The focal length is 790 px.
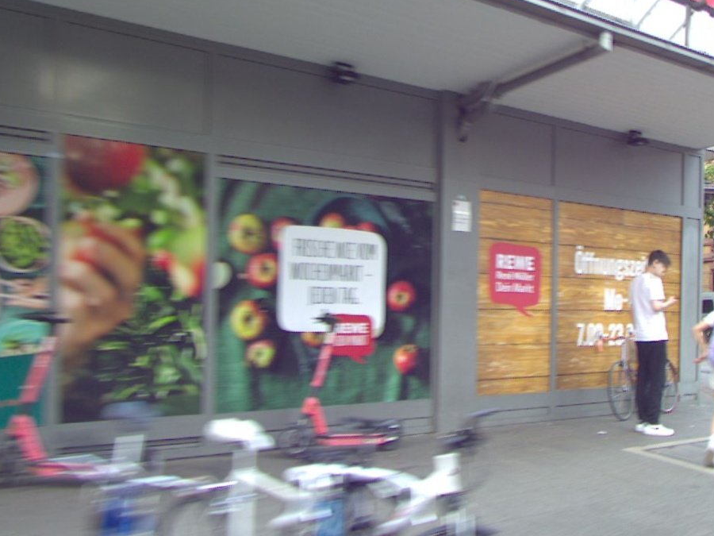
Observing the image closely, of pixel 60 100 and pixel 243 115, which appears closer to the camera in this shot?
pixel 60 100

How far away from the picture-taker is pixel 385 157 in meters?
7.71

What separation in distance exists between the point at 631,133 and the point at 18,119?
22.6 feet

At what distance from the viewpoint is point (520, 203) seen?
8655 millimetres

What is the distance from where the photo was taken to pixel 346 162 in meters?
7.46

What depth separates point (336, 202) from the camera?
744 cm

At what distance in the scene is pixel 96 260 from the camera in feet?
20.7

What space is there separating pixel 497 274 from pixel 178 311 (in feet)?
11.7

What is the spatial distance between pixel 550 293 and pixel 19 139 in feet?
18.3

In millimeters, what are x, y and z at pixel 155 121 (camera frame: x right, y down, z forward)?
(-1612, -1140, 6569)

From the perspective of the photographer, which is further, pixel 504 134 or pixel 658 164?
pixel 658 164

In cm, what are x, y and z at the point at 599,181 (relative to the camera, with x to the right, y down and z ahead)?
(292, -100, 933)

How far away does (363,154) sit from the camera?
297 inches

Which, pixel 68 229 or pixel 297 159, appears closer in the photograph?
pixel 68 229

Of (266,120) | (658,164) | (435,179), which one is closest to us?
(266,120)

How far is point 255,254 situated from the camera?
700 cm

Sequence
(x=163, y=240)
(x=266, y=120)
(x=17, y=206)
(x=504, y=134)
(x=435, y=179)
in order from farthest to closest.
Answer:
(x=504, y=134) > (x=435, y=179) > (x=266, y=120) > (x=163, y=240) > (x=17, y=206)

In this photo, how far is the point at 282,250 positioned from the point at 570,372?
3925mm

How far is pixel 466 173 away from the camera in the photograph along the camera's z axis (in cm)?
812

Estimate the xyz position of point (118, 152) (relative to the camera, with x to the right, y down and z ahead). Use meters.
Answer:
(-1.87, -0.87, 6.42)

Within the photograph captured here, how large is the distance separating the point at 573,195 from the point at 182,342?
4856 mm

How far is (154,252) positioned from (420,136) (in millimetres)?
2908

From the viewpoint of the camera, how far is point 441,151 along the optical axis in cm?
802
